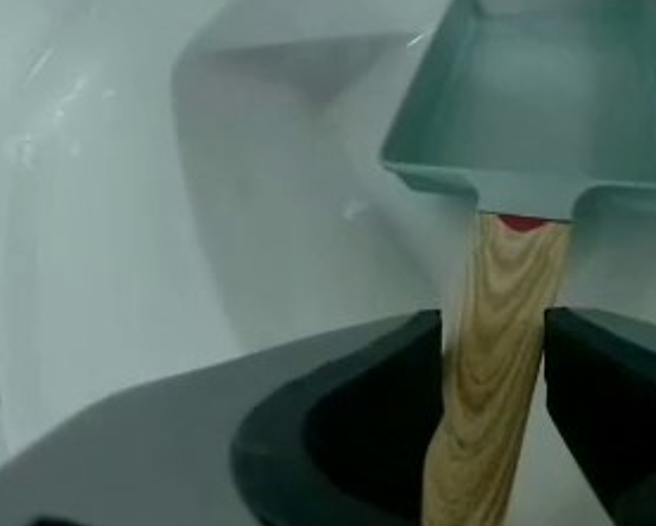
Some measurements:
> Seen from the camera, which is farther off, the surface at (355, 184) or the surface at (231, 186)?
The surface at (355, 184).
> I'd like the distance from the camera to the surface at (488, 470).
9.7 centimetres.
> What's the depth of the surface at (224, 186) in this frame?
18.8 centimetres.
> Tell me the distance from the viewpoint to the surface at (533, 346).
10.4 centimetres.
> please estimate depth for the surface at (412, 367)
9.2 centimetres.
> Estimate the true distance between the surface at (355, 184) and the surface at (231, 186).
8.7 centimetres.
